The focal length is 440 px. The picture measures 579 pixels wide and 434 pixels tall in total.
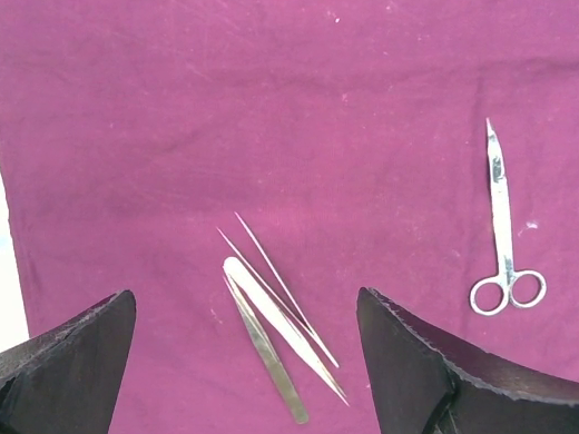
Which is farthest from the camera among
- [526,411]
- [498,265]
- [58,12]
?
[498,265]

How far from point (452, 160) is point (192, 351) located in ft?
0.717

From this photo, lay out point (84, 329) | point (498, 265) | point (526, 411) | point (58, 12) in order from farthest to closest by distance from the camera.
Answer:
point (498, 265) > point (58, 12) > point (84, 329) > point (526, 411)

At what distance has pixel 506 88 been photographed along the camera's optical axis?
0.282 m

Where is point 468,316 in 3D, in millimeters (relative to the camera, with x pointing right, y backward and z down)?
(126, -309, 70)

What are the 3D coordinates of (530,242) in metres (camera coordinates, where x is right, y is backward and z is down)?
(0.165, -0.302, 0.017)

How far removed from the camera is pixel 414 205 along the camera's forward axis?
0.292 m

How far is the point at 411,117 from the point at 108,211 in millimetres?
205

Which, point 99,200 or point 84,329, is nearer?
point 84,329

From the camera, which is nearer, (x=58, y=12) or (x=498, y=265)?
(x=58, y=12)

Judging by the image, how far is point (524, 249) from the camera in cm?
30.3

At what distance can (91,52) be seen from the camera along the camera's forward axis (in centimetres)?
26.0

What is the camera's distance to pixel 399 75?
276 millimetres

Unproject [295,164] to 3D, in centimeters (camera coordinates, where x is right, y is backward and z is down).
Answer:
(0.4, -28.1, -3.4)

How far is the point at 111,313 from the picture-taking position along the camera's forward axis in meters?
0.123

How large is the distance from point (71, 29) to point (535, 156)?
305 mm

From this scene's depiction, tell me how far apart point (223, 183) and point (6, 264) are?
0.156m

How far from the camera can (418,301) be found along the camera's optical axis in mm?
304

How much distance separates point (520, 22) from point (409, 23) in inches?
2.76

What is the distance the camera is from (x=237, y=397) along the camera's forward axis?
1.013 feet

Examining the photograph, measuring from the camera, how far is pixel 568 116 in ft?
0.945

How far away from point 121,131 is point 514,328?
0.302 meters
